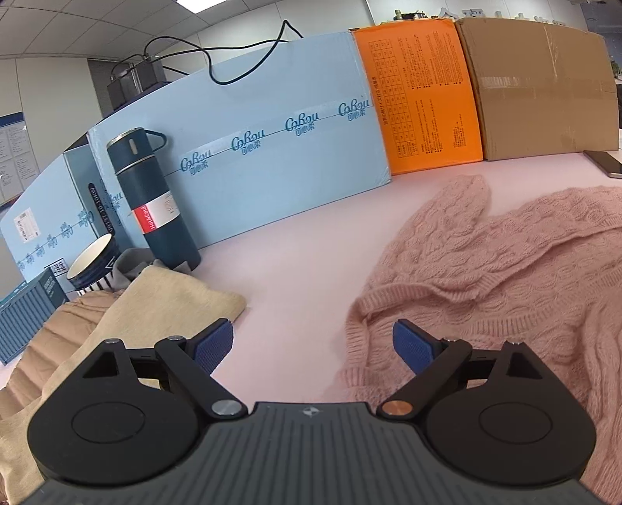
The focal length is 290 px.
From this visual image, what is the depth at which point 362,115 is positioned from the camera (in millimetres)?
427

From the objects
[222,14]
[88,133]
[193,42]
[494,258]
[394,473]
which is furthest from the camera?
[193,42]

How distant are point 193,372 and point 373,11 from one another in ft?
14.550

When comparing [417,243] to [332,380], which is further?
[417,243]

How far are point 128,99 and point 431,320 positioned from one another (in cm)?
60.3

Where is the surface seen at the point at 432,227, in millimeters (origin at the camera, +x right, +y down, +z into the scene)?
(127, -28, 286)

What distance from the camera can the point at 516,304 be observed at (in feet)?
0.553

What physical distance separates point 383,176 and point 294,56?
25.1cm

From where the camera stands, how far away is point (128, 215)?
0.414 meters

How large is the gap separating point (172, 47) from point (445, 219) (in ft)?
15.094

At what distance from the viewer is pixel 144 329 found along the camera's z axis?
241mm

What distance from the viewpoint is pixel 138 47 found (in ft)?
8.435

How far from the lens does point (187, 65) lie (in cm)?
324.1

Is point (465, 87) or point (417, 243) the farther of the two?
point (465, 87)

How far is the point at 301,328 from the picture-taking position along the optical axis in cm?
23.2

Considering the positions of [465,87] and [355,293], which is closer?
[355,293]

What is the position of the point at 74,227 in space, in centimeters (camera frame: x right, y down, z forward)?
(-47.7, -5.3, 44.1)

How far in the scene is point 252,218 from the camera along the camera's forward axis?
0.470 meters

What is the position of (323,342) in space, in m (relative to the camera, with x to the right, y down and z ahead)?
(0.009, 0.066, 0.211)

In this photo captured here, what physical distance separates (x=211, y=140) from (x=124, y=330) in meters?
0.300

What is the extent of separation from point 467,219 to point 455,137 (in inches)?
11.14

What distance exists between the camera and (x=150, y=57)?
38.3cm

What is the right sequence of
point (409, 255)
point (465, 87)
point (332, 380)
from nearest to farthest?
point (332, 380) → point (409, 255) → point (465, 87)
